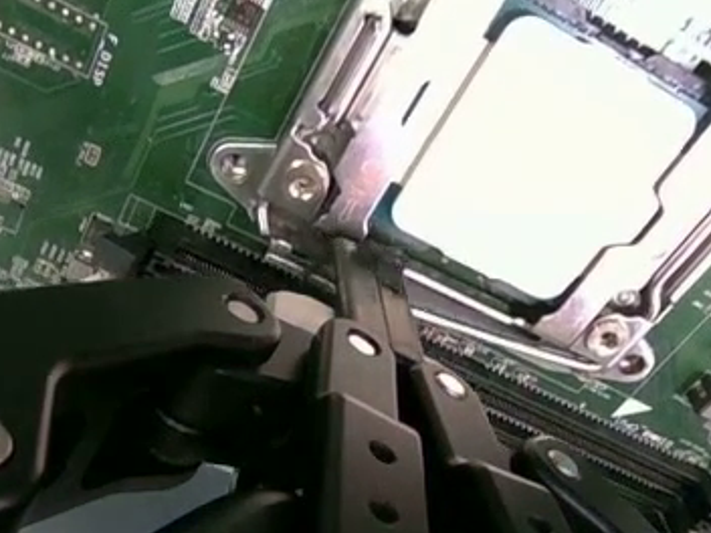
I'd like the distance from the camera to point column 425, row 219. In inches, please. 5.9 inches
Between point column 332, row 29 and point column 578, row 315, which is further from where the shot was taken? point column 578, row 315
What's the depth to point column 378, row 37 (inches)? 5.4 inches
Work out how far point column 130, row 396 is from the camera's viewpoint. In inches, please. 3.7 inches
